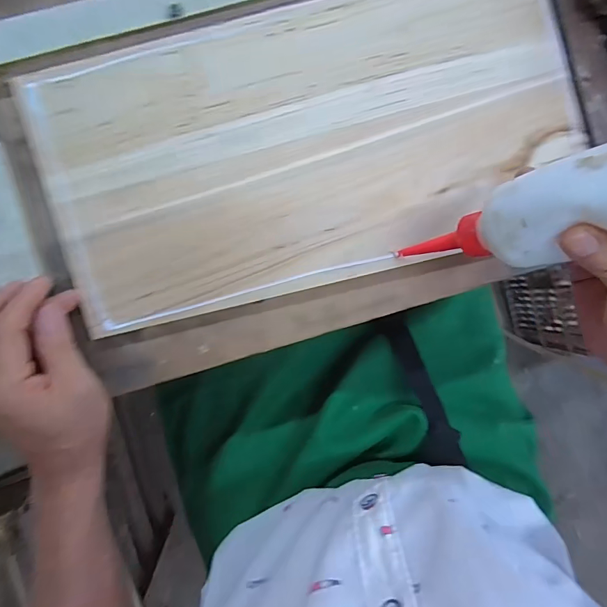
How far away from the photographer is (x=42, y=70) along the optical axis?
0.308 metres

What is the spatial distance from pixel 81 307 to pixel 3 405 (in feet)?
0.261

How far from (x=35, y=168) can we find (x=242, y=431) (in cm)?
27.9

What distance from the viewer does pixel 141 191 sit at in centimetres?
32.0

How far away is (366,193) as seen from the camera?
1.089 ft

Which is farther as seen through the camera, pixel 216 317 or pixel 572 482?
pixel 572 482

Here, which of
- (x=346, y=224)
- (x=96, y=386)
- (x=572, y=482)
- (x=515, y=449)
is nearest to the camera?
(x=96, y=386)

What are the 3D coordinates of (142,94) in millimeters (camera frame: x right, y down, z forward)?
(-118, -154, 313)

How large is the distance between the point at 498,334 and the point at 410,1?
341mm

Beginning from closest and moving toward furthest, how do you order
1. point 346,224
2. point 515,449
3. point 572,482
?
point 346,224
point 515,449
point 572,482

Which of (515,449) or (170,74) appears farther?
(515,449)

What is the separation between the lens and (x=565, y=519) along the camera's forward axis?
112.4cm

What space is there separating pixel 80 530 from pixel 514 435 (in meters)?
0.372

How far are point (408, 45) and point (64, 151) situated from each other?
0.277 m

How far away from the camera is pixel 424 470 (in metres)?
0.294

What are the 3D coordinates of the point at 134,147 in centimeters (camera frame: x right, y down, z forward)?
(-12.5, -11.7, 31.9)

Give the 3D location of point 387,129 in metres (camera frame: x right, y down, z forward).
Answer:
(0.068, -0.140, 0.333)

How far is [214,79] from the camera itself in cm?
31.8

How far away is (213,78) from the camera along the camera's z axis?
317 millimetres

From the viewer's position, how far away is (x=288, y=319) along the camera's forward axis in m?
0.341

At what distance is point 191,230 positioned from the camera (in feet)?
1.059

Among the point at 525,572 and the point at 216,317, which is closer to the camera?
the point at 525,572
